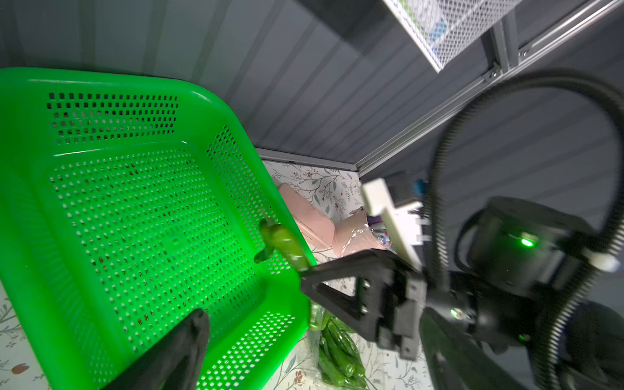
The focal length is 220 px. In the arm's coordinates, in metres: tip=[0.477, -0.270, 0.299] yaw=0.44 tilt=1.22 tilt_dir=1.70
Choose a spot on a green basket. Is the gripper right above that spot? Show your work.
Green basket: pixel (139, 192)
Where the gripper would land: (169, 350)
Error right in the picture ≈ -0.099 m
Error up in the picture ≈ 0.172 m
Picture right, in the arm's axes = (cos(yaw), sin(yaw)) = (cos(0.44), sin(0.44)) = (0.905, 0.426)
Picture up, in the arm's axes = (-sin(yaw), cos(yaw)) = (-0.426, 0.905)
Move = error right × picture right + error up × picture up = -0.099 × (0.905, 0.426) + 0.172 × (-0.426, 0.905) = (-0.163, 0.113) m
New position = tip + move = (0.477, -0.270) + (-0.163, 0.113) = (0.314, -0.157) m
Length of the move = √((-0.163)² + 0.113²) = 0.198 m
Lined up (within 0.02 m)? 0.198 ≥ 0.02, so no
